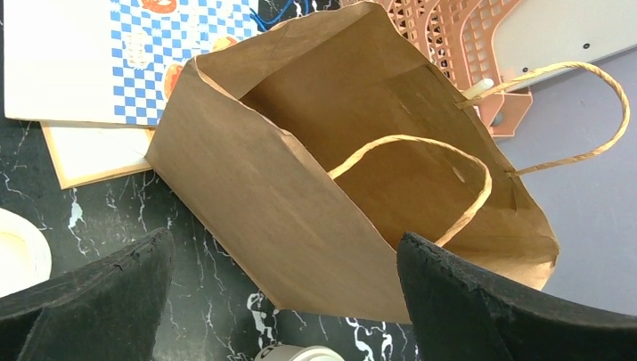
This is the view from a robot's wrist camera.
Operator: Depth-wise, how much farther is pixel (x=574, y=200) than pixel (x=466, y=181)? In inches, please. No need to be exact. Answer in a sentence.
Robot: Pixel (x=574, y=200) is 14 inches farther back.
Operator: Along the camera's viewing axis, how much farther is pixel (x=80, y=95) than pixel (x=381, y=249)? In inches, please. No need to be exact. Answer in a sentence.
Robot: Pixel (x=80, y=95) is 7 inches farther back.
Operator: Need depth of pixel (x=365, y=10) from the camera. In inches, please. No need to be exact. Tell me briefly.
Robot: Maybe 9 inches.
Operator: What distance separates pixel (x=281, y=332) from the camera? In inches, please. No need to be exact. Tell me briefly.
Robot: Maybe 19 inches.
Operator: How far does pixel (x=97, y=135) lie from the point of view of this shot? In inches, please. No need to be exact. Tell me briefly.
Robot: Roughly 17 inches.
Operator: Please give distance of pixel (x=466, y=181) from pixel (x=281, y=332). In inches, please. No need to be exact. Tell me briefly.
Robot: Somewhere around 12 inches.
